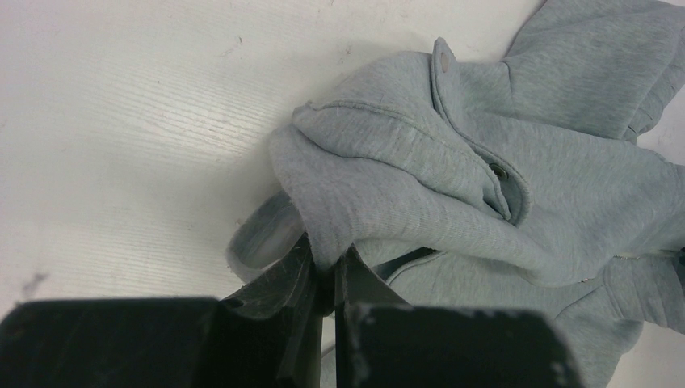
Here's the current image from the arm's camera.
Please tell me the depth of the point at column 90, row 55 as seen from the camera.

257 millimetres

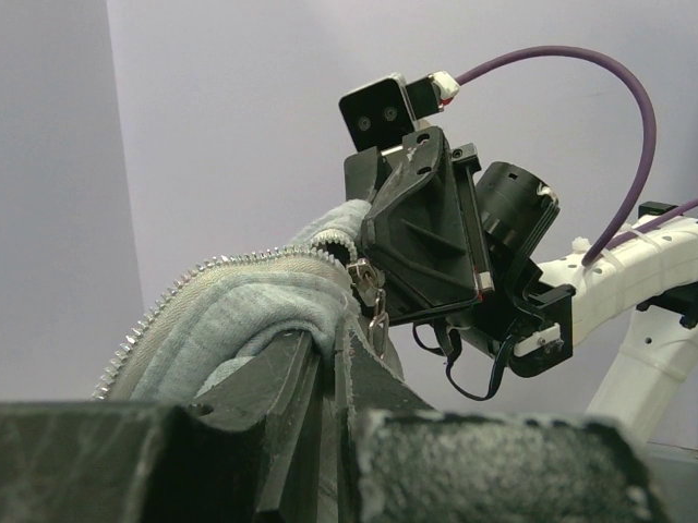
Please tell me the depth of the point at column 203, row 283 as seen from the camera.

128 millimetres

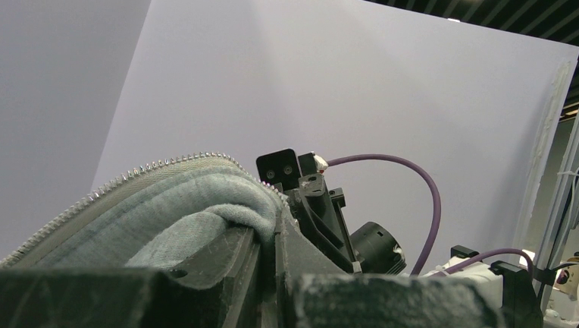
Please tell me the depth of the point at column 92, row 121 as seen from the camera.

791 millimetres

